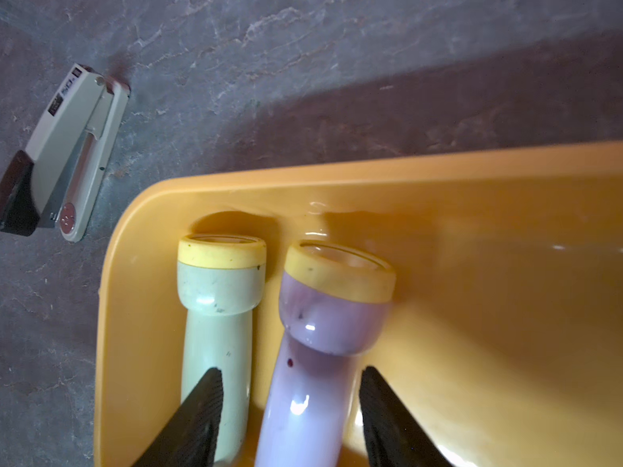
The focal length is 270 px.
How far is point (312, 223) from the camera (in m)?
0.138
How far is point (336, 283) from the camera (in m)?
0.095
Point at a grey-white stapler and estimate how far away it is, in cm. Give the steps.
Location: (59, 152)
Opposite edges: (32, 233), (92, 68)
Size in the image = sqrt((92 - 32)^2 + (233 - 68)^2) = 176 px
Real size ≈ 14.2 cm
Distance from the camera = focal length * real size / size in the image = 270 * 14.2 / 176 = 21.8 cm
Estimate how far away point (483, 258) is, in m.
0.108
